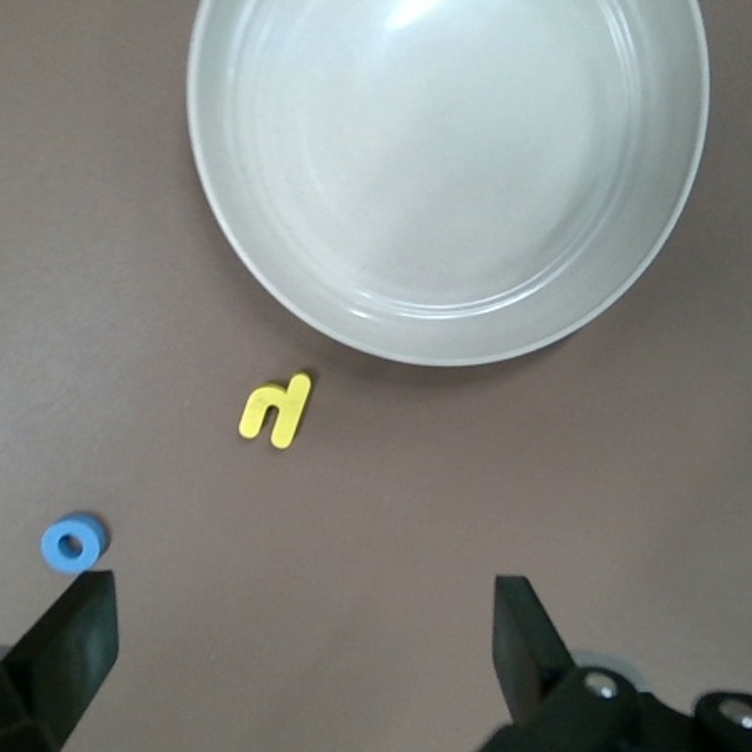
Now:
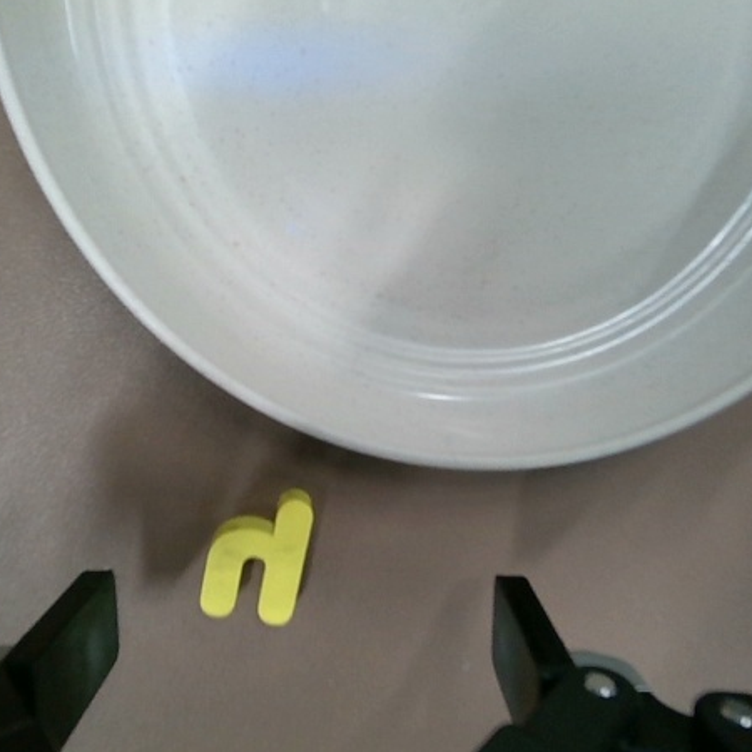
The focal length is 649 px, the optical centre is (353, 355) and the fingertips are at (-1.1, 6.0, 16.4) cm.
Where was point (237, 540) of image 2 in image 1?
[265, 393]
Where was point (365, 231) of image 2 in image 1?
[360, 229]
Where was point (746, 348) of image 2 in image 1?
[591, 296]
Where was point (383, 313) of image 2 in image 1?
[365, 277]
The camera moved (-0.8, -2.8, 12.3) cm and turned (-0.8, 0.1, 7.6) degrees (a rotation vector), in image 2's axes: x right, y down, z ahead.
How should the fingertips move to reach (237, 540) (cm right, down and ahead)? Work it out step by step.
Same point in image 1: (265, 393)
Lens distortion: small
Corrected for the turn = (265, 393) rotated by (0.8, -0.1, -7.6) degrees = (269, 395)
Shift in y = 395 − 540 = -145 px
Pixels from centre = 395 − 355 = 40 px
Depth = (focal length × move down − pixels from centre × move ahead) / shift = (649 × (-2.8) − 40 × 12.3) / (-145) = (-1817.2 − 492) / (-145) = -2309.2 / (-145) = 15.9 cm
Right of the camera = (x − centre x) × depth / focal length = (237 − 353) × 15.9 / 649 = -2.8 cm
Down from the camera = (y − centre y) × depth / focal length = (540 − 355) × 15.9 / 649 = 4.5 cm
From the fingertips = (right, down, depth) − fingertips = (-2.8, 4.5, 15.9) − (-1.1, 6.0, 16.4) = (-1.7, -1.5, -0.5) cm
Between the fingers? maybe
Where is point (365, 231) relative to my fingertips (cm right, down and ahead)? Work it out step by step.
Same point in image 1: (360, 229)
Lens distortion: small, but the parallax is too slight for a reliable depth
Estimated depth ≈ 14.8 cm
Right of the camera = (x − centre x) × depth / focal length = (365 − 353) × 14.8 / 649 = 0.3 cm
Down from the camera = (y − centre y) × depth / focal length = (231 − 355) × 14.8 / 649 = -2.8 cm
From the fingertips = (right, down, depth) − fingertips = (0.3, -2.8, 14.8) − (-1.1, 6.0, 16.4) = (1.4, -8.8, -1.6) cm
Between the fingers? no
